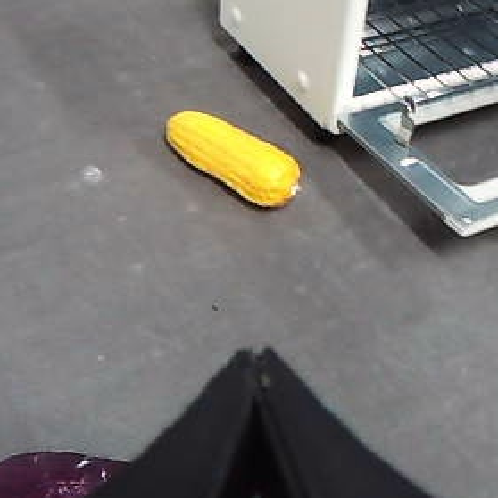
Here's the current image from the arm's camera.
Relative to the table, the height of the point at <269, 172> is 0.04 metres.
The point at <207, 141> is 0.03 metres above the table.
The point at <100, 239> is 0.00 metres above the table.
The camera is 0.41 metres above the table.
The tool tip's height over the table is 0.31 metres.
